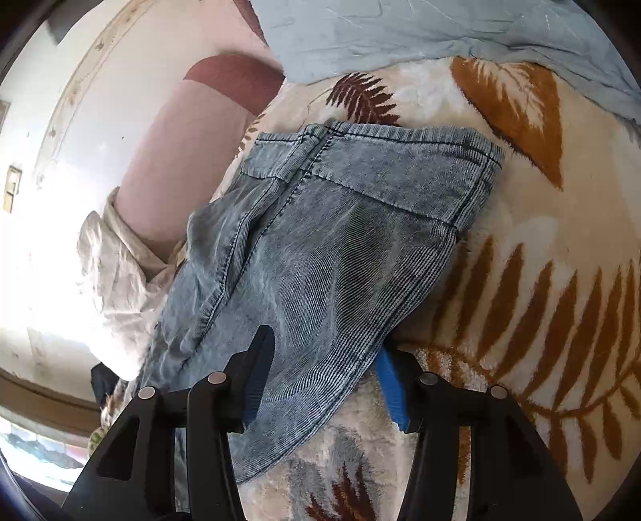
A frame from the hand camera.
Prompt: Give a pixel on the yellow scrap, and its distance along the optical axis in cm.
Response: I can't spot any yellow scrap.

